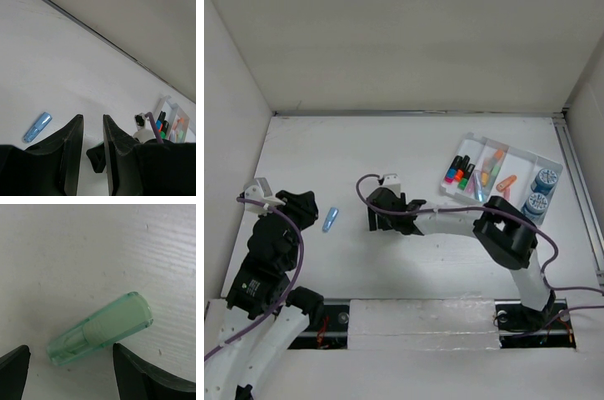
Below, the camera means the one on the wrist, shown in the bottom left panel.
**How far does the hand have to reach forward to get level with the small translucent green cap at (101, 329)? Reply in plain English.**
1.1 cm from the fingertips.

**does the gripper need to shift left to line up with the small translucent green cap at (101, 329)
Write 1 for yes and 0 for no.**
0

